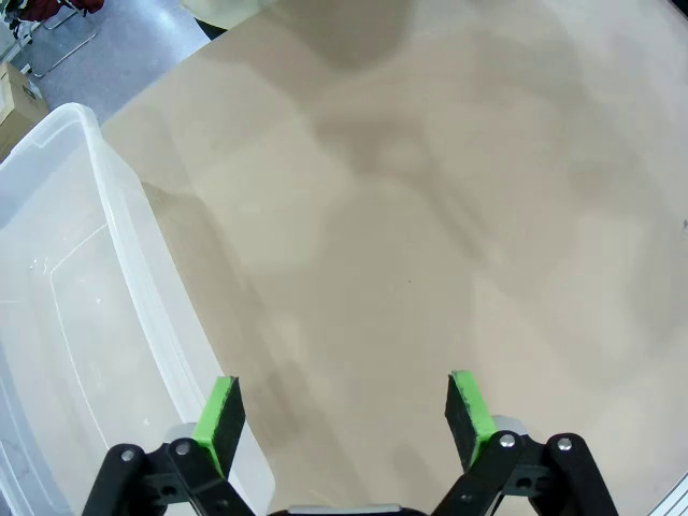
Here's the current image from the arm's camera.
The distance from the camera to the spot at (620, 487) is 21 centimetres.
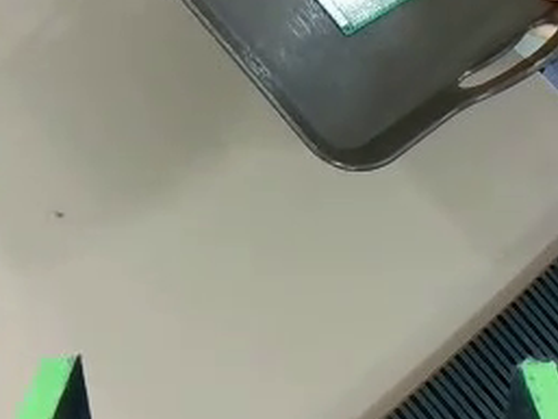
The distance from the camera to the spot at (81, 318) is 61 centimetres.
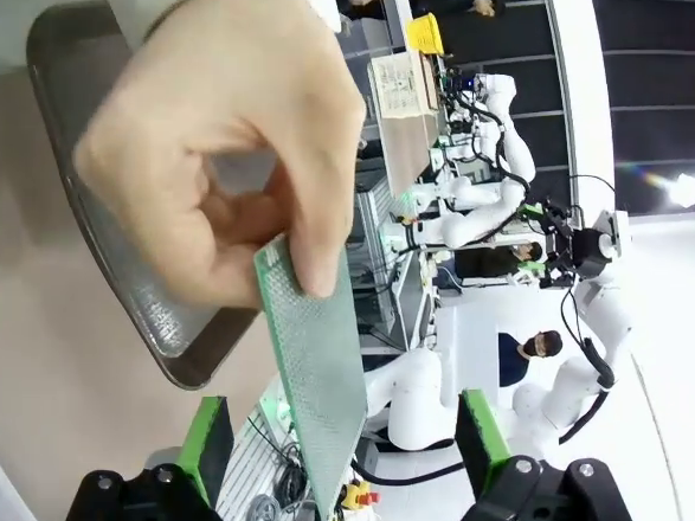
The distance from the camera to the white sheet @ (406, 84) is 162 centimetres.
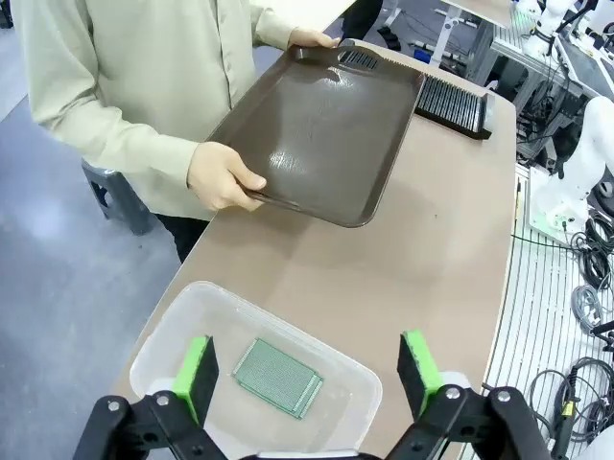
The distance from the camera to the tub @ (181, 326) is 53 centimetres.
